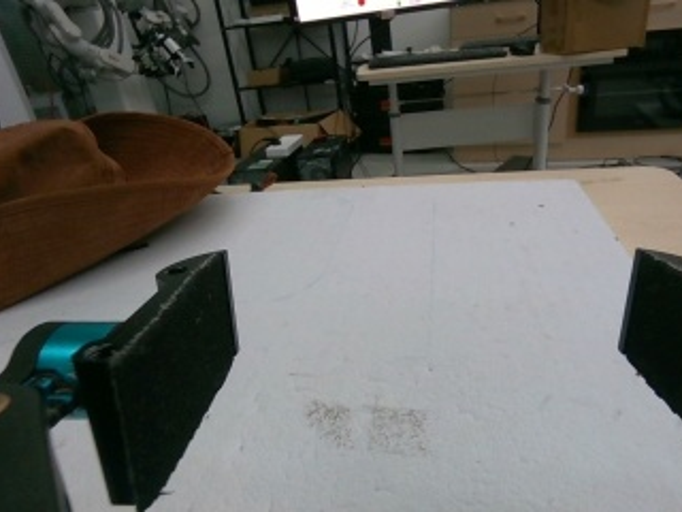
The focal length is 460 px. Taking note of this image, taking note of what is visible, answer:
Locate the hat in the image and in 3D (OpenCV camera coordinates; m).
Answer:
(45, 201), at (-0.188, -0.035, 0.311)

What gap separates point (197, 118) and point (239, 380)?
349.1 centimetres

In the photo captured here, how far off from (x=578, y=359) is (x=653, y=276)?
137 mm

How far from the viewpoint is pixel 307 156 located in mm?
1866

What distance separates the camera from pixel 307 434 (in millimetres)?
191

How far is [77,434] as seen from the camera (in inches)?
8.22

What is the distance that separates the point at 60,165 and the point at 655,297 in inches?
16.38

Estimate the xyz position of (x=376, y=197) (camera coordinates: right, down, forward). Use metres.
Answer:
(0.033, -0.054, 0.425)

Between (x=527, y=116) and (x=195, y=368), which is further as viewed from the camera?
(x=527, y=116)

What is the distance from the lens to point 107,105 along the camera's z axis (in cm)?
296.6

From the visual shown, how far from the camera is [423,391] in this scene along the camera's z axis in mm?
202

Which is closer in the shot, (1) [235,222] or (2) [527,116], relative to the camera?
(1) [235,222]

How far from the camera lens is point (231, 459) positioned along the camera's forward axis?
18.5cm

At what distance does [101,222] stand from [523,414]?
0.298 m

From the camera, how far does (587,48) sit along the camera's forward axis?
1305 millimetres

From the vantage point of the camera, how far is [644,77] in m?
2.264

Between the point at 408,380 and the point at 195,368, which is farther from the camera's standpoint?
the point at 408,380

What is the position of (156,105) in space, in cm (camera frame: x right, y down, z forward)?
(-131.5, -108.1, 343.3)
